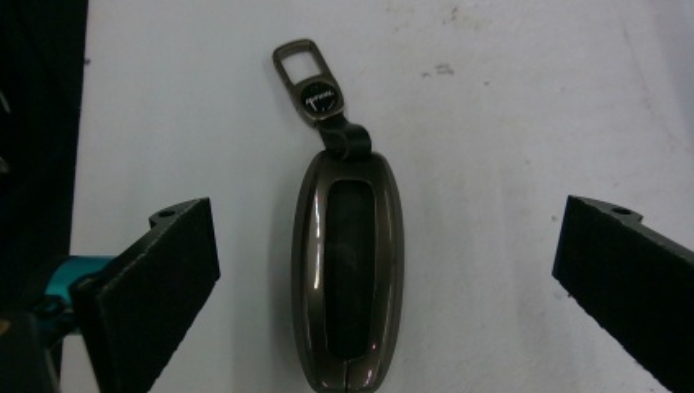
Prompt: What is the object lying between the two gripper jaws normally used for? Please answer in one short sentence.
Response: It is normally used to lock, unlock or start a vehicle.

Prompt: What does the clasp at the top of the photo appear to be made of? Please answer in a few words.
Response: Dark grey metal

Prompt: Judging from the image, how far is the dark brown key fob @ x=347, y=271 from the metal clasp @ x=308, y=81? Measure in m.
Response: 0.086m

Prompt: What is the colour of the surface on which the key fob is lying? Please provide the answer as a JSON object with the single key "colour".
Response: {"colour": "white"}

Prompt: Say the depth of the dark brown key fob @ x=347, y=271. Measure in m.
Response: 0.128m

